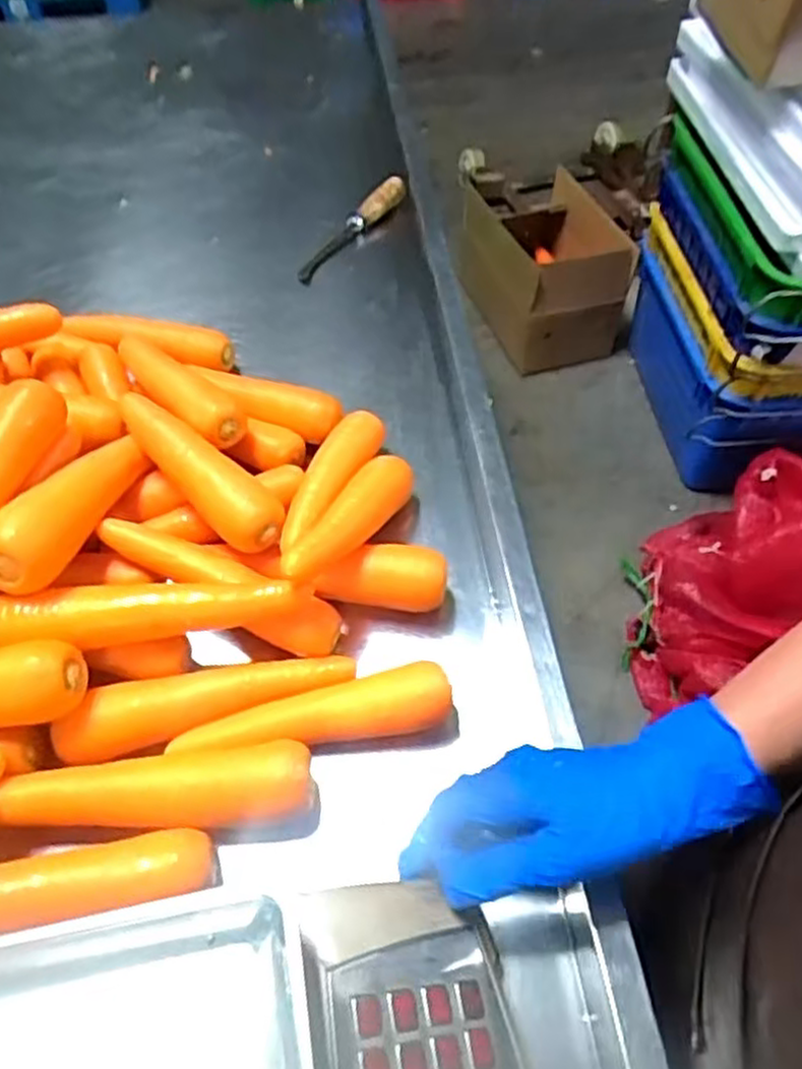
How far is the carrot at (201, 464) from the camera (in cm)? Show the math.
Edges: (121, 398), (275, 543)
Actual span ≈ 16.8 cm
Apparent span = sqrt((275 - 121)^2 + (543 - 398)^2) = 212 px
Focal length ≈ 750 px
Distance from the camera = focal length * actual span / apparent span = 750 * 16.8 / 212 = 59.4 cm
